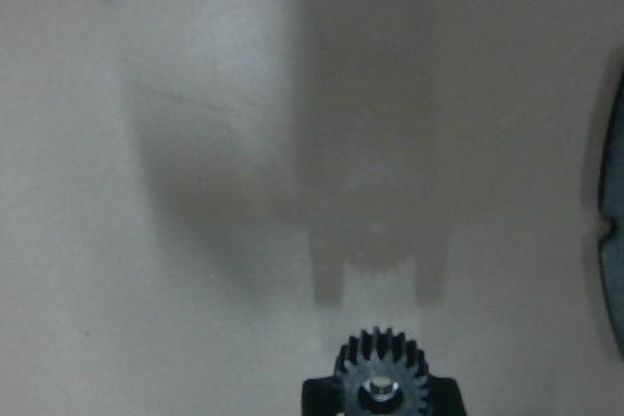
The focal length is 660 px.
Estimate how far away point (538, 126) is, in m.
0.164
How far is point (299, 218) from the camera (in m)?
0.173
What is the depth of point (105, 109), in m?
0.163
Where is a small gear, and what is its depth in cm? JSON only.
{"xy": [382, 368], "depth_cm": 14.7}
